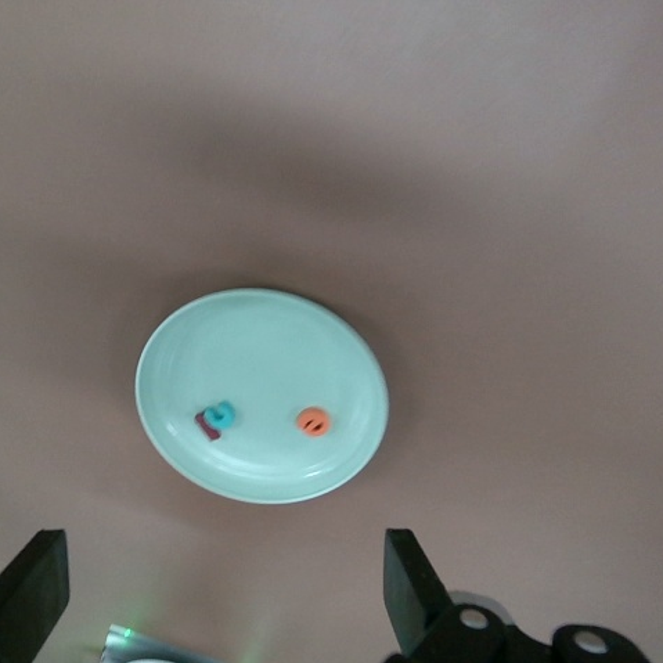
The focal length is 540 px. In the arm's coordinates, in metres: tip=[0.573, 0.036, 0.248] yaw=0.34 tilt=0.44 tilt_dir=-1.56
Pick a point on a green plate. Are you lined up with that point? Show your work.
Green plate: pixel (271, 353)
Spot straight below the gripper: (298, 252)
Gap right in the picture ~ -0.020 m
Gap up in the picture ~ -0.081 m
Picture right, in the arm's axes = (cos(yaw), sin(yaw)) = (cos(0.34), sin(0.34)) = (0.943, 0.333)
Picture up, in the arm's axes = (-sin(yaw), cos(yaw)) = (-0.333, 0.943)
Move = gap right * picture right + gap up * picture up = -0.020 * (0.943, 0.333) + (-0.081) * (-0.333, 0.943) = (0.008, -0.083) m
New position = tip + move = (0.573, 0.036) + (0.008, -0.083) = (0.581, -0.047) m
Length of the move = sqrt(0.008**2 + (-0.083)**2) = 0.083 m
Lined up (within 0.02 m)? 0.083 >= 0.02, so no
